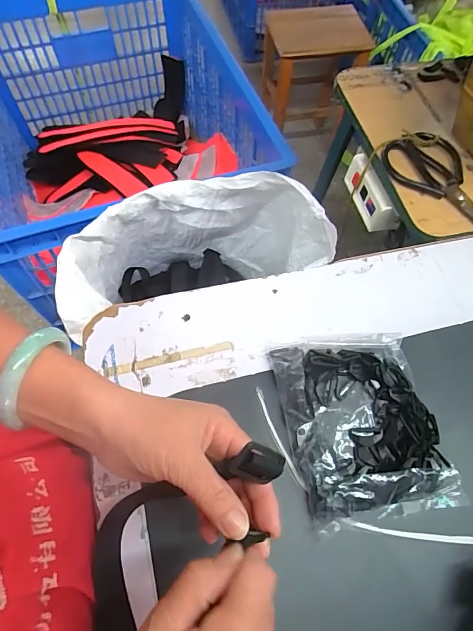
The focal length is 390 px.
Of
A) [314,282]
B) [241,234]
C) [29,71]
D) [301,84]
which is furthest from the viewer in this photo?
[301,84]

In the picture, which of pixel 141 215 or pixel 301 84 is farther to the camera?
pixel 301 84

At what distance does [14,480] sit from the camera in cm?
29.0

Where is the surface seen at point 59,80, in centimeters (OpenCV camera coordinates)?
(-52.7, -69.9, 117.6)

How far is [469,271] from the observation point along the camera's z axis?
473mm

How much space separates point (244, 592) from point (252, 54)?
2.088 metres

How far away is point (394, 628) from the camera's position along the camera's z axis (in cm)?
31.4

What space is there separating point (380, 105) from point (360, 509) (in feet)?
1.800

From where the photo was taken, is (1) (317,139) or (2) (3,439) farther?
(1) (317,139)

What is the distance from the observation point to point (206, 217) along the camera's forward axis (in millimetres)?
646

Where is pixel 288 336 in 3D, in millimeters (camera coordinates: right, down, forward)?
(56, 23, 423)

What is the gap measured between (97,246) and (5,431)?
345 millimetres

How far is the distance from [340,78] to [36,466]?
0.664 meters

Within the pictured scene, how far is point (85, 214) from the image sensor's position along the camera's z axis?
699 mm

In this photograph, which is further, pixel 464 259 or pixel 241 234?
pixel 241 234

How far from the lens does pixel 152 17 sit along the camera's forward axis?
111.3 cm

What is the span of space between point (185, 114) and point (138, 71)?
201mm

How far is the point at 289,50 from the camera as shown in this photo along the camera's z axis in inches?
44.96

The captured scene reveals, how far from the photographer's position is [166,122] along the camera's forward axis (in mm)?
1243

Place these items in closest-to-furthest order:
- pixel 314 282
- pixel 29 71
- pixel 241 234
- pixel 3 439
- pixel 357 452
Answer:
pixel 3 439 → pixel 357 452 → pixel 314 282 → pixel 241 234 → pixel 29 71

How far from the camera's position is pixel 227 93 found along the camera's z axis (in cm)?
97.9

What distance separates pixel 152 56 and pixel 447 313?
119.9 cm

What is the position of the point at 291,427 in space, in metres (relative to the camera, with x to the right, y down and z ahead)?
(0.053, 0.107, 0.377)
